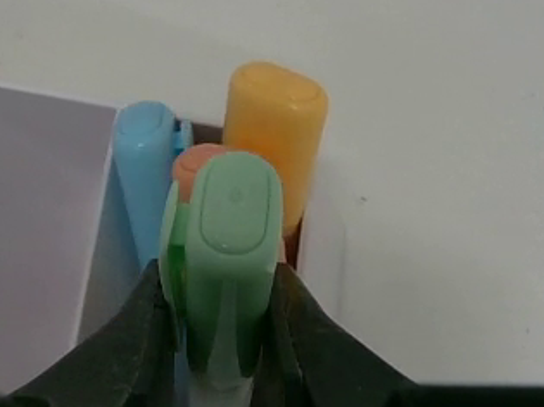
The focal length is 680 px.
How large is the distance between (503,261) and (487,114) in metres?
0.052

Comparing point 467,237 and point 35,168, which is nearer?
point 35,168

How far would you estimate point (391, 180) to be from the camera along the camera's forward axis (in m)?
0.242

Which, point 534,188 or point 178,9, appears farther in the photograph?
point 178,9

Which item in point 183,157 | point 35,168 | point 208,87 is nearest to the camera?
point 183,157

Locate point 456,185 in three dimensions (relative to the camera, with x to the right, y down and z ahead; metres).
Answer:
(0.063, -0.006, 0.236)

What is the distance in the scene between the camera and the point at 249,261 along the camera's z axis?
0.107 metres

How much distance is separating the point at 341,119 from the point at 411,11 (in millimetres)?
51

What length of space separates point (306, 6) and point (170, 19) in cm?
5.8

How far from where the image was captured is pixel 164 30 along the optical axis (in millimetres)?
282

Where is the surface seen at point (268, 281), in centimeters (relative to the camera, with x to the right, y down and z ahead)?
(-0.1, 1.3, 11.3)

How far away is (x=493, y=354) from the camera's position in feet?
0.719

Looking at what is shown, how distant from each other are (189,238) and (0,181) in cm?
9.0

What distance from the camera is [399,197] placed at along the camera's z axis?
240 millimetres

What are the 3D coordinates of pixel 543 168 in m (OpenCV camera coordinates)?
(0.090, -0.012, 0.231)

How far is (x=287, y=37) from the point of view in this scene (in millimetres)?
267

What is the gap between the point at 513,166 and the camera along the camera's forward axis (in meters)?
0.233

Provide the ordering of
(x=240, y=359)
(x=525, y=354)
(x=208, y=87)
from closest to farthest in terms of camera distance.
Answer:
1. (x=240, y=359)
2. (x=525, y=354)
3. (x=208, y=87)

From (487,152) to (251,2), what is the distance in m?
0.112

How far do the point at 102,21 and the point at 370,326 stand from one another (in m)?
0.172

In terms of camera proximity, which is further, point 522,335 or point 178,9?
point 178,9

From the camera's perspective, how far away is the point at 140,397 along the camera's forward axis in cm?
8.5

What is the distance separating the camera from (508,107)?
23.9 centimetres
